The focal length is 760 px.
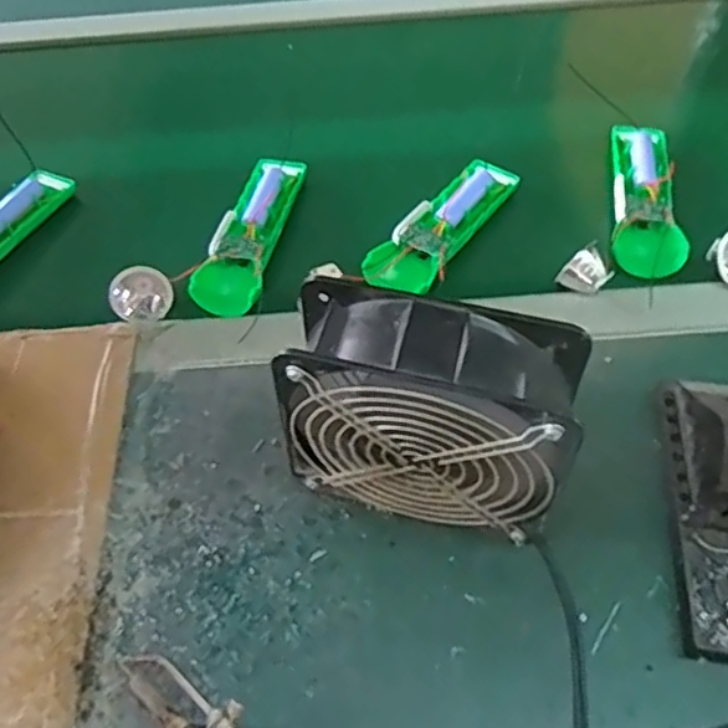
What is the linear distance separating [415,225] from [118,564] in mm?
304

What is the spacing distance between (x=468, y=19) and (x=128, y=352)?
0.51m

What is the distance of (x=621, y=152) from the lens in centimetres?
62.1

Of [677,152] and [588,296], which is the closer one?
[588,296]

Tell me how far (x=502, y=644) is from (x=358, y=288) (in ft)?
0.66

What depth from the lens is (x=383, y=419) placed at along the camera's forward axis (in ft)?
1.25

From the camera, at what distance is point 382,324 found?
1.233 ft

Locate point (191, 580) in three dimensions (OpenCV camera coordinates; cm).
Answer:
(-9.6, 11.6, 44.2)

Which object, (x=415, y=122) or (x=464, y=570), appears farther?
(x=415, y=122)

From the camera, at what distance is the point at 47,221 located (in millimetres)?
596

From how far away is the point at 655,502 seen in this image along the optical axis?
46.5cm

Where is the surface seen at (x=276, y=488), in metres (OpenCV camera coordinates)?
(-0.053, 0.072, 0.475)

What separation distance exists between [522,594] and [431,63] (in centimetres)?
49.9

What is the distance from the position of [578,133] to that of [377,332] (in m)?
0.49

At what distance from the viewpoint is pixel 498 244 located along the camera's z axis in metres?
0.64

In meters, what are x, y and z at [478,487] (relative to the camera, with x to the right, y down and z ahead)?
(0.059, 0.061, 0.415)

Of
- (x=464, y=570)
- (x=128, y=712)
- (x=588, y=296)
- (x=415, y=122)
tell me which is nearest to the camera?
(x=128, y=712)

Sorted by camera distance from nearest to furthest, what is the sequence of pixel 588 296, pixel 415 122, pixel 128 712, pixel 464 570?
1. pixel 128 712
2. pixel 464 570
3. pixel 588 296
4. pixel 415 122

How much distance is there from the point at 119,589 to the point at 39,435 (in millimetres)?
107

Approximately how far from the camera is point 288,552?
454 mm

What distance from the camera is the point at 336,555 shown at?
0.46 metres

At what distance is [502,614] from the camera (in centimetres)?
44.0

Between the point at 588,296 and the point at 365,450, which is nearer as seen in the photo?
the point at 365,450
